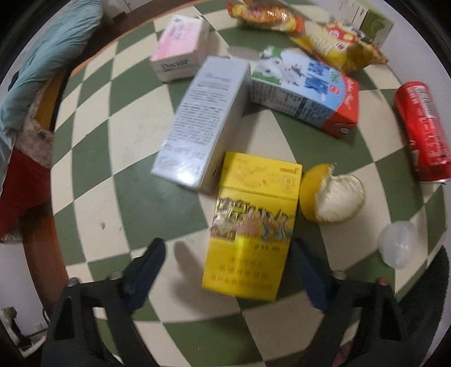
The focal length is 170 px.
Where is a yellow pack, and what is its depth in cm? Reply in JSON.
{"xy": [249, 226], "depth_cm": 8.7}
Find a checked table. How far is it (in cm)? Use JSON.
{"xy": [135, 203], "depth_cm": 11.1}
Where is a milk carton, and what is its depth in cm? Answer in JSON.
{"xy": [304, 90], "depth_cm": 8.3}
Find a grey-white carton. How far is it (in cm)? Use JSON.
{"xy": [202, 124], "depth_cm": 8.4}
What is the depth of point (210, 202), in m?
0.10
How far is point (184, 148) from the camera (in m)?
0.08
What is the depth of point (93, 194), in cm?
11.9
